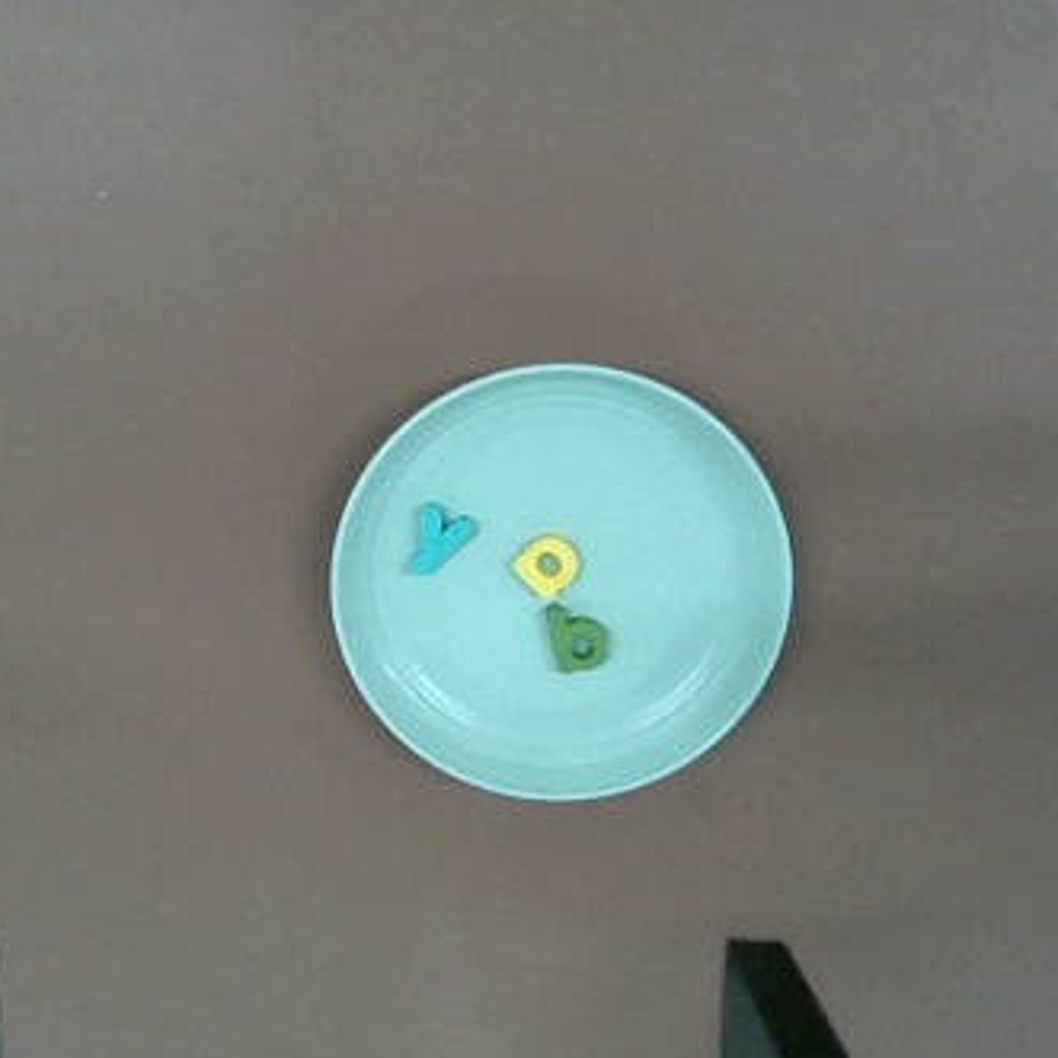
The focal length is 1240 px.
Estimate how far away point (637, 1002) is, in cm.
61.8
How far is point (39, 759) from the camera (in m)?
0.594
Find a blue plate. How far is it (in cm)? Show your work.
Pixel: (576, 672)
Endpoints: (334, 581), (791, 581)
Size in the image = 791 - 334 = 457 px
Real size ≈ 19.9 cm
Depth = focal length × real size / size in the image = 1240 × 19.9 / 457 = 54.0 cm
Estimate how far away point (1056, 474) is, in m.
0.539
